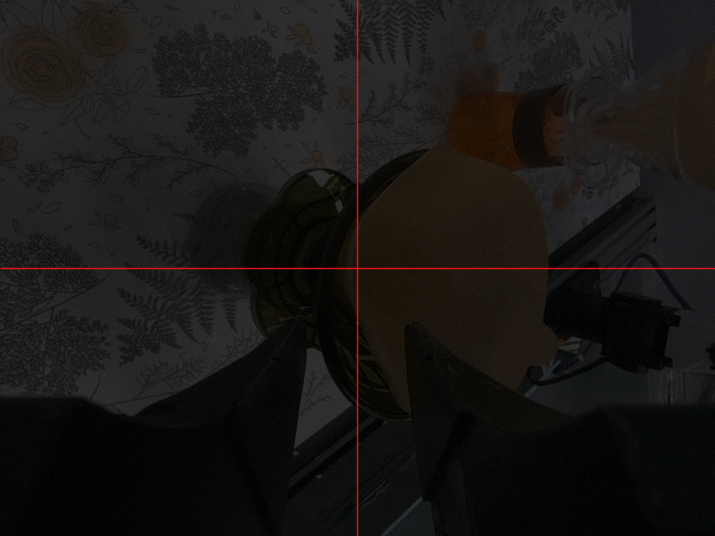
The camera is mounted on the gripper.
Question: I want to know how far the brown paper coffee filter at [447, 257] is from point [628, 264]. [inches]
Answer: ~27.5 inches

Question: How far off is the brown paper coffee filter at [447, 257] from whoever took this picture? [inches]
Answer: 6.6 inches from the camera.

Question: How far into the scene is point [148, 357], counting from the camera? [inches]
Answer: The depth is 12.1 inches.

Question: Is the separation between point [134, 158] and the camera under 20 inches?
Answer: yep

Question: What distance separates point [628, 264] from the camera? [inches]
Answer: 28.6 inches from the camera.

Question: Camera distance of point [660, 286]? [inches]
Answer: Depth: 31.7 inches.

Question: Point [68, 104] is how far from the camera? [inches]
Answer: About 10.3 inches.

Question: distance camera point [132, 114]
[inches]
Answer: Looks like 11.1 inches.

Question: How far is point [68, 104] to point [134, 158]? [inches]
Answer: 1.8 inches

